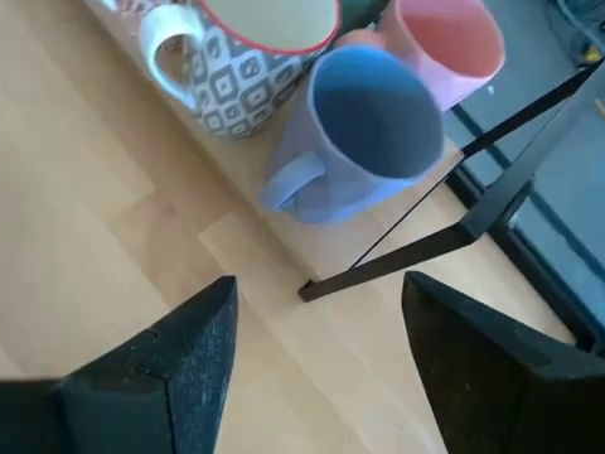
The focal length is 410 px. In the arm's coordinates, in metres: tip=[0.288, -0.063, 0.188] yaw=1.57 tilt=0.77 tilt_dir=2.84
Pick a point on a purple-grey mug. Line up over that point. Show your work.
Purple-grey mug: at (364, 133)
Going straight down, the gripper lands at: (218, 354)
Offset right in the picture ~ 0.078 m
Offset up in the picture ~ 0.141 m
Picture right, in the arm's axes = (cos(yaw), sin(yaw)) = (cos(1.57), sin(1.57)) = (0.001, 1.000)
Picture up, in the arm's axes = (-sin(yaw), cos(yaw)) = (-1.000, 0.001)
Move = offset right * picture right + offset up * picture up = 0.078 * (0.001, 1.000) + 0.141 * (-1.000, 0.001) = (-0.141, 0.078) m
Goal = tip + move = (0.288, -0.063) + (-0.141, 0.078) = (0.147, 0.015) m
Distance to move = sqrt((-0.141)**2 + 0.078**2) = 0.161 m
Already lined up (within 0.02 m)? 0.161 >= 0.02, so no
